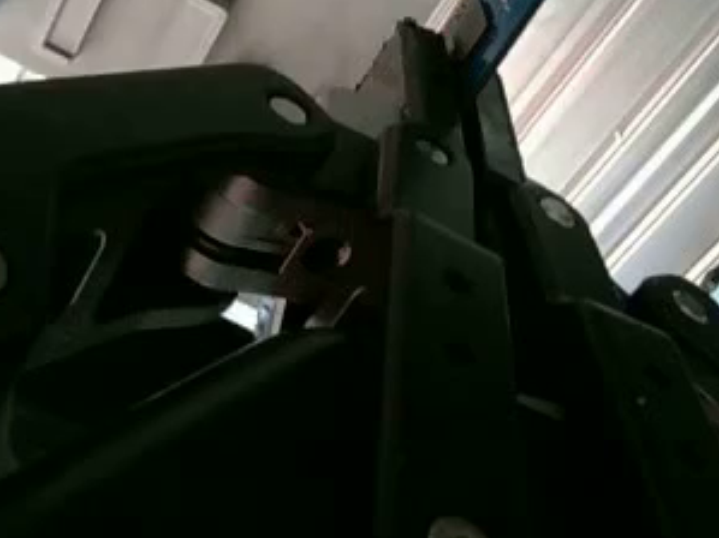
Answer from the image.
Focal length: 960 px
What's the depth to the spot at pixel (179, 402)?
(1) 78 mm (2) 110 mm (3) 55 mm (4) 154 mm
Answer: 1
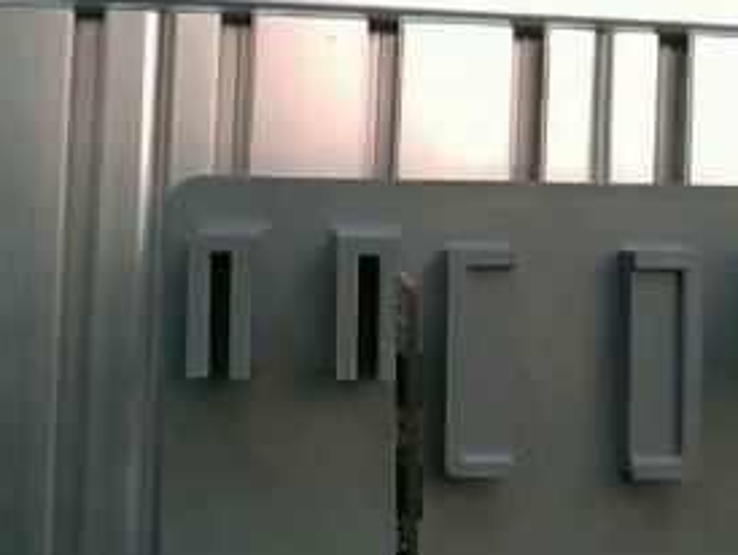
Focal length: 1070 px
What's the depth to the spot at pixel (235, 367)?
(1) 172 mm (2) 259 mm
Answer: 2
